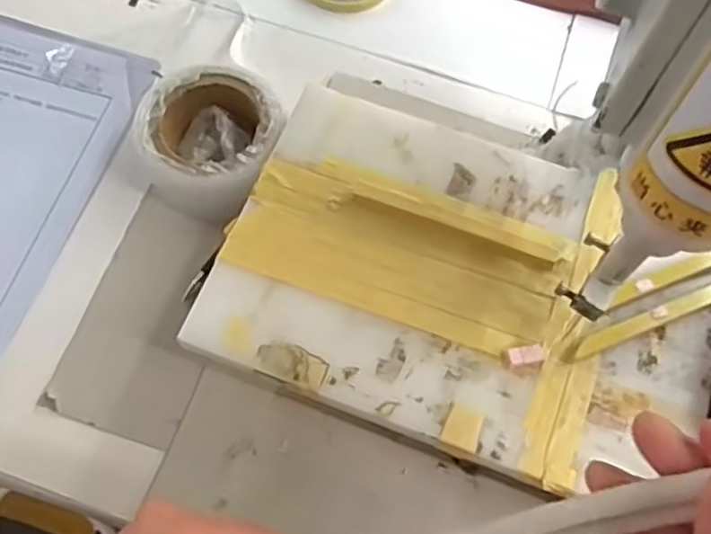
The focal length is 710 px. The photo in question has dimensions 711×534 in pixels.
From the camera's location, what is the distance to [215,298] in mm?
420

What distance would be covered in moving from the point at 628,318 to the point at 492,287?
0.081m

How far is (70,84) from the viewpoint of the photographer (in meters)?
0.548

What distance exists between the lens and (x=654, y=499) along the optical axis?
227 mm

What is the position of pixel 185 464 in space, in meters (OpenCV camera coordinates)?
(-0.106, 0.123, 0.441)

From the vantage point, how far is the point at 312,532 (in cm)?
42.9

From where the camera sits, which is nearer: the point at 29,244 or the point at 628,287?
the point at 628,287

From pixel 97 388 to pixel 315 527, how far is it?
0.541ft

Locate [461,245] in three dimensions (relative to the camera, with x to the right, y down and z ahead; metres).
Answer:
(0.065, -0.013, 0.434)

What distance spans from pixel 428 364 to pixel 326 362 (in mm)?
59

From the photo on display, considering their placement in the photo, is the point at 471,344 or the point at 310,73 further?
the point at 310,73

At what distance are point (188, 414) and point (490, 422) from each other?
0.627 feet

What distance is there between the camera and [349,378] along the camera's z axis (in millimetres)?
404

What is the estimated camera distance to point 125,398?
0.456 m

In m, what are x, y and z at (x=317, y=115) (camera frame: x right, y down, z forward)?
(-0.026, -0.102, 0.476)

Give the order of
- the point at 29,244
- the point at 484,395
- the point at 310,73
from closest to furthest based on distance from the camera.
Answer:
the point at 484,395 → the point at 29,244 → the point at 310,73

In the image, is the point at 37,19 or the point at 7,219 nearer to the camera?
the point at 7,219

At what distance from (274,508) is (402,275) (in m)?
0.161

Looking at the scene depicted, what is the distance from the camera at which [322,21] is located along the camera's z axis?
0.584 metres

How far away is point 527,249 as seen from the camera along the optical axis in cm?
43.3

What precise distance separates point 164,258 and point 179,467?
0.142 meters

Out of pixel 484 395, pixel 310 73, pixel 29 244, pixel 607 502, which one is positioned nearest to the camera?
pixel 607 502

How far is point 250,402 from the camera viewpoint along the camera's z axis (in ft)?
1.493
